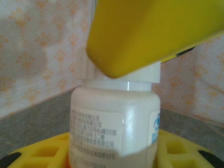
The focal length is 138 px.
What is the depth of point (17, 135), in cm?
35.2
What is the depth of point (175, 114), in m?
0.523
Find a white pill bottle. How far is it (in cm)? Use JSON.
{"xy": [115, 119], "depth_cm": 5.3}
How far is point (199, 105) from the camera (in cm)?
55.8
